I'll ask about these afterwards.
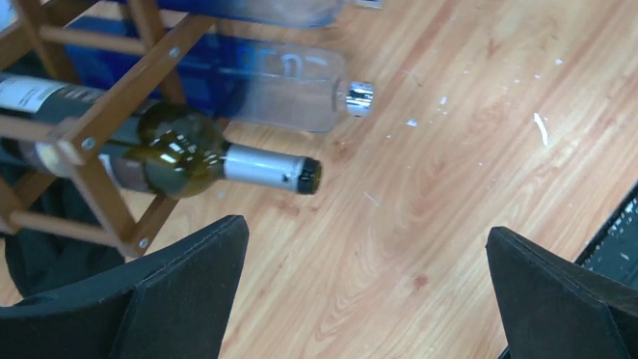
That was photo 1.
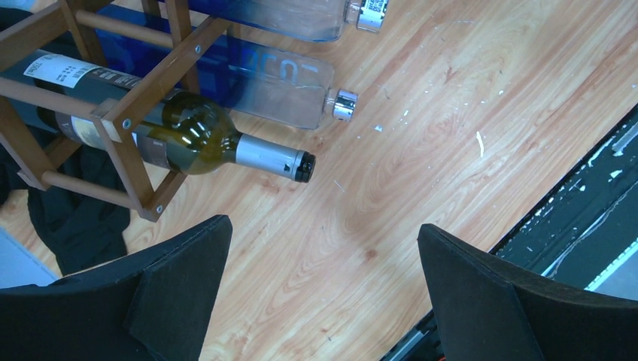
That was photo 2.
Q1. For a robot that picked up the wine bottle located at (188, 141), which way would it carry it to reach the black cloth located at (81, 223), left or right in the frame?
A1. left

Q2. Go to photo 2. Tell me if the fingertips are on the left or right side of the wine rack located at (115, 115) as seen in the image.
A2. right

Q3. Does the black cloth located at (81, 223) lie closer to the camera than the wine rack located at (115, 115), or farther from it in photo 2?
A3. farther

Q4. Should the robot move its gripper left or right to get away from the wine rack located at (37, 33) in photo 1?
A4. right

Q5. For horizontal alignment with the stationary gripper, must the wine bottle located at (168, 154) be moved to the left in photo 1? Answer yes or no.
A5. no

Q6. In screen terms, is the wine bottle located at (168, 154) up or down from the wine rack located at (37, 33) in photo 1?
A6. down

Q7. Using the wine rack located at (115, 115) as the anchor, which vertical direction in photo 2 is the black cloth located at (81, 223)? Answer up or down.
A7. down

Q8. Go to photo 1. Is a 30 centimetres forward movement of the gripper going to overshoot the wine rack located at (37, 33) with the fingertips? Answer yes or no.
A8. yes

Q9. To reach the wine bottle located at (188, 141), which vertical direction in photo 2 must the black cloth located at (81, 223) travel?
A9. up

